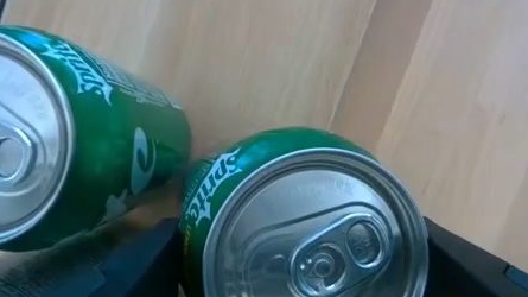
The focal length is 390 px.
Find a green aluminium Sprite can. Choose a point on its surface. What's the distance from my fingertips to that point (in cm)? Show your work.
Where the fingertips would meet: at (278, 235), depth ≈ 11.0 cm
Green aluminium Sprite can: at (24, 140), depth ≈ 9.5 cm
Forward = object depth - fingertip depth = 9.5 - 11.0 = -1.5 cm
Right of the fingertips ≈ -6.5 cm
Down from the fingertips ≈ -2.6 cm
Distance = √(forward² + right² + down²) = √((-1.5)² + (-6.5)² + (-2.6)²) = 7.2 cm
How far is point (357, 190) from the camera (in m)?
0.084
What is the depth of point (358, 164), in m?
0.083
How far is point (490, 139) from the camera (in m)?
0.248
